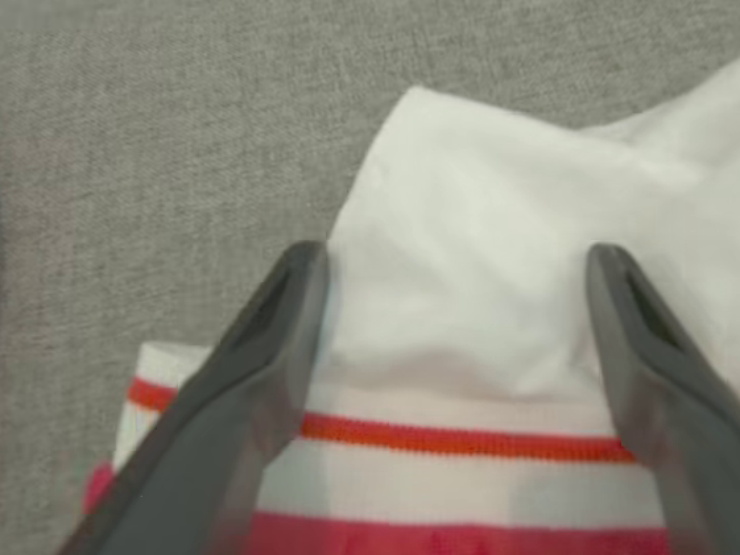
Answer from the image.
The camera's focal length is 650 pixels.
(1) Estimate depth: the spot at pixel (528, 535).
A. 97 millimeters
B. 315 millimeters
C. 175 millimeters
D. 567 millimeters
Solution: A
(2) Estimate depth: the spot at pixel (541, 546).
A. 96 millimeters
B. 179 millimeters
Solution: A
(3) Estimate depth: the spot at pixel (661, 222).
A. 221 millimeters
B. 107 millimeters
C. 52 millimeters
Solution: B
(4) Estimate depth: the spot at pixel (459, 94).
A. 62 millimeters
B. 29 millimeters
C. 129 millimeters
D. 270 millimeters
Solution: C
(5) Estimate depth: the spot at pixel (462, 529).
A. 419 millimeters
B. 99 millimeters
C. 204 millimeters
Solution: B
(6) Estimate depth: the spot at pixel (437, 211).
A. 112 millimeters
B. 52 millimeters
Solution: A
